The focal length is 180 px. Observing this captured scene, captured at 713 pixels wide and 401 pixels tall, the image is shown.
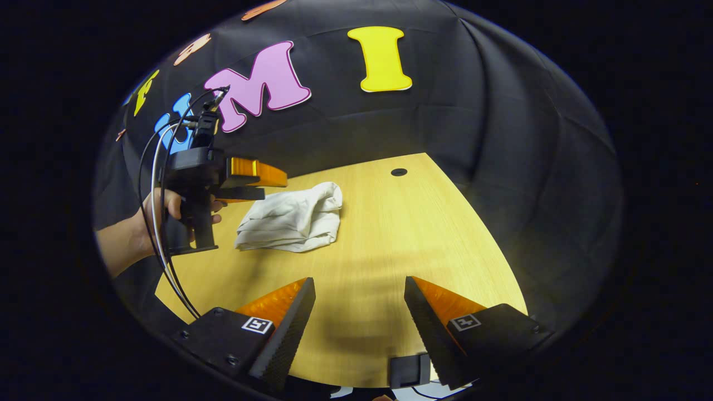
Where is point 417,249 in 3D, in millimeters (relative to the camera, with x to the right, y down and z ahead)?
(115, 98, 320)

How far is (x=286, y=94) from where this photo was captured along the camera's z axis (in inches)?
17.01

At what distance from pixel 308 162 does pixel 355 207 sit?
13.34 inches

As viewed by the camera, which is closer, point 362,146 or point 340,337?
point 340,337

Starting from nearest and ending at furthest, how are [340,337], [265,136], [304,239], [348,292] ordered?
[340,337] → [348,292] → [304,239] → [265,136]

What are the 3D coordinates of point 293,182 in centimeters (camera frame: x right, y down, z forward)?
(-27.3, -10.6, 71.9)

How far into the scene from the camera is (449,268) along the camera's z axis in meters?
0.264

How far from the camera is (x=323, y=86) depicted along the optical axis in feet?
1.419

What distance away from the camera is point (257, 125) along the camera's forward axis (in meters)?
0.507

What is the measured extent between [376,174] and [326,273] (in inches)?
16.44

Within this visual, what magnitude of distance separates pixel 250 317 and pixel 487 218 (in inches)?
31.55

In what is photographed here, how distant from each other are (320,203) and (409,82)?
51.2 cm

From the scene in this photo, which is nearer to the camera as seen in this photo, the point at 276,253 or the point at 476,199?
the point at 276,253

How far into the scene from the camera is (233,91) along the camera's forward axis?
363 mm

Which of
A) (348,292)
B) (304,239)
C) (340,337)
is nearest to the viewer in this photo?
(340,337)

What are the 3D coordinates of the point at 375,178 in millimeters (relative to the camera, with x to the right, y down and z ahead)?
(61, -101, 590)

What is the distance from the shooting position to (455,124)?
0.531 metres

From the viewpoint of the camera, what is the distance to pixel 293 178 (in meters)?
0.753

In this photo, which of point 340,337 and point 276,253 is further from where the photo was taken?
point 276,253

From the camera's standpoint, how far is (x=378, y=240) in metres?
0.365

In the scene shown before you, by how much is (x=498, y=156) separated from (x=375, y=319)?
66.1 cm

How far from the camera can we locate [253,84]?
37.0 cm

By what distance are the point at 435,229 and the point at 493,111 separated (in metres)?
0.533
